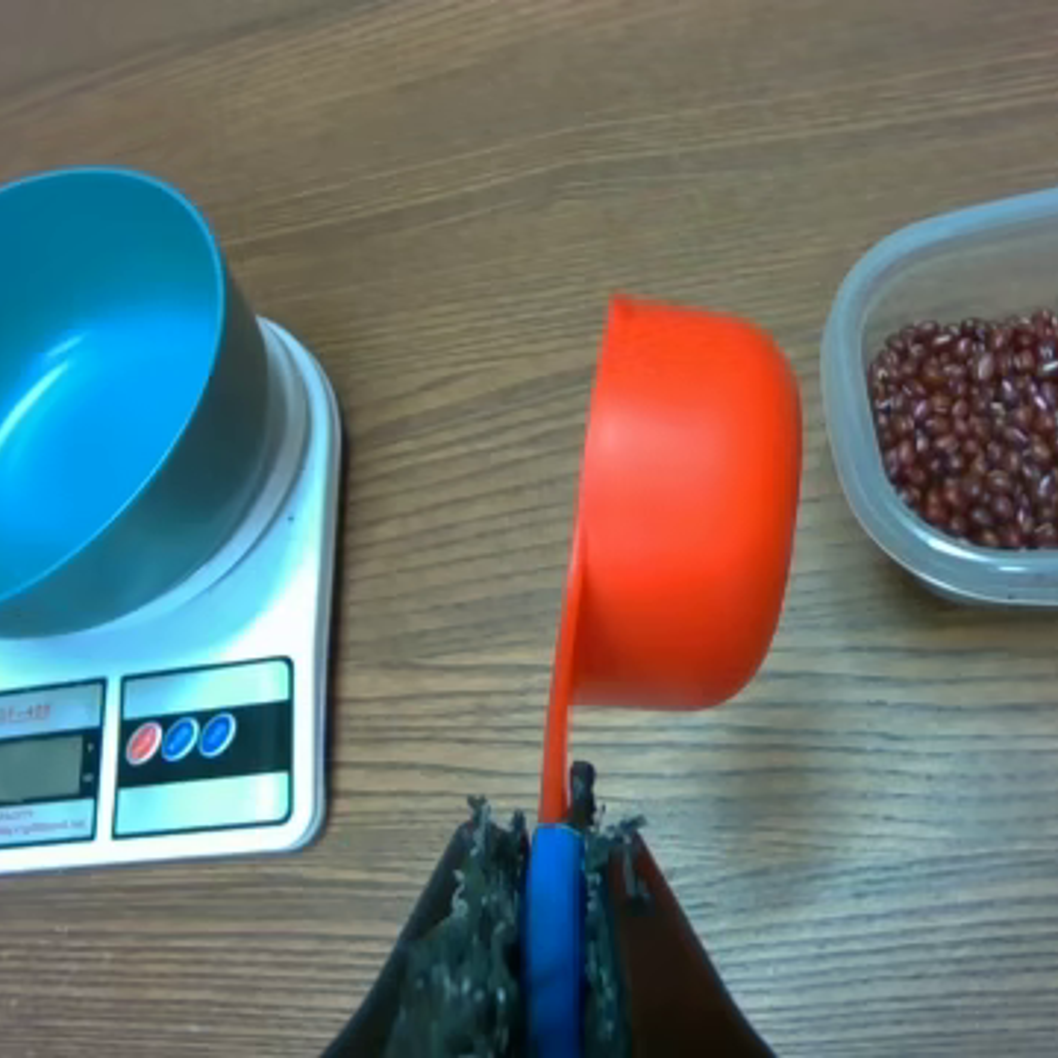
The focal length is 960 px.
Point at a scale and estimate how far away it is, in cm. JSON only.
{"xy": [130, 730], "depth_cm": 32.9}
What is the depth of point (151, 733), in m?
0.327
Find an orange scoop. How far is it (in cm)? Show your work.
Pixel: (692, 430)
Edges: (574, 558), (784, 587)
Size in the image = √((784 - 574)² + (587 - 558)²) = 212 px
Actual size ≈ 2.9 cm
Depth = focal length · actual size / size in the image = 960 · 2.9 / 212 = 13.1 cm
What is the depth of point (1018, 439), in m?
0.264
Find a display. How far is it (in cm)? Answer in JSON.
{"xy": [27, 768], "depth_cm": 33.4}
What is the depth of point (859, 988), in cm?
26.3
